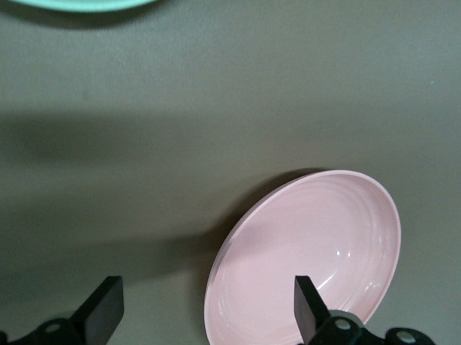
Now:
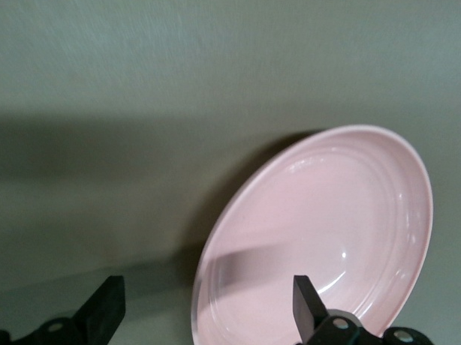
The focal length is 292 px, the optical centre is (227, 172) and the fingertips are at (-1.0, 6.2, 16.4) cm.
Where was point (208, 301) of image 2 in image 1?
[217, 299]
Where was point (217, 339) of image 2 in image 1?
[223, 328]
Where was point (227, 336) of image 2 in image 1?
[231, 326]
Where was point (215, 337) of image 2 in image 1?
[222, 327]
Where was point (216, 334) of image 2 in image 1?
[222, 324]
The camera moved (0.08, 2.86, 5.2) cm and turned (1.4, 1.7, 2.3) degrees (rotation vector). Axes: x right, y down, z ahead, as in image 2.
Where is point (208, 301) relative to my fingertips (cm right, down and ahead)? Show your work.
Match in image 1: (217, 299)
Lens distortion: small
Without the rotation = (217, 299) rotated by (-1.4, -1.7, -2.3) degrees = (213, 308)
Shift in y = 308 - 301 = 7 px, too small to triangulate
Depth: about 17.3 cm
Right of the camera = (x - centre x) * depth / focal length = (208 - 227) * 17.3 / 292 = -1.1 cm
Down from the camera = (y - centre y) * depth / focal length = (301 - 172) * 17.3 / 292 = 7.6 cm
Offset = (right, down, depth) - fingertips = (-1.1, 7.6, 17.3) - (-1.0, 6.2, 16.4) = (-0.1, 1.4, 0.9) cm
Would the fingertips close on that exact spot? maybe
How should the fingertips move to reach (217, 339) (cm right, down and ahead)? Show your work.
Match in image 1: (223, 328)
Lens distortion: small
Without the rotation = (223, 328) rotated by (-1.4, -1.7, -2.3) degrees = (221, 338)
Shift in x = 221 - 217 = 4 px, too small to triangulate
Depth: about 18.1 cm
Right of the camera = (x - centre x) * depth / focal length = (217 - 227) * 18.1 / 292 = -0.6 cm
Down from the camera = (y - centre y) * depth / focal length = (339 - 172) * 18.1 / 292 = 10.4 cm
Offset = (right, down, depth) - fingertips = (-0.6, 10.4, 18.1) - (-1.0, 6.2, 16.4) = (0.4, 4.2, 1.7) cm
Would the fingertips close on that exact spot? no
